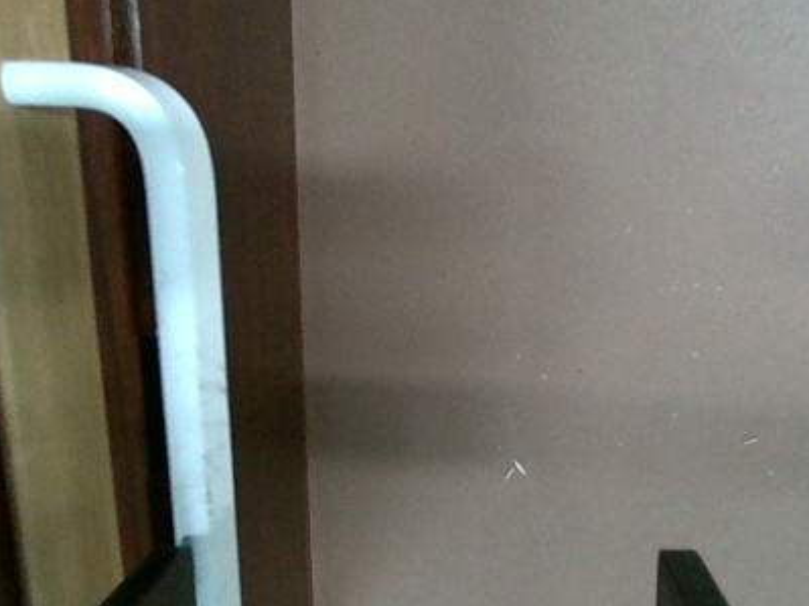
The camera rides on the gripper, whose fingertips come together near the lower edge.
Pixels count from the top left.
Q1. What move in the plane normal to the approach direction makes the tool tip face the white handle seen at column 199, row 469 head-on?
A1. Left: 1.6 inches, up: 1.2 inches.

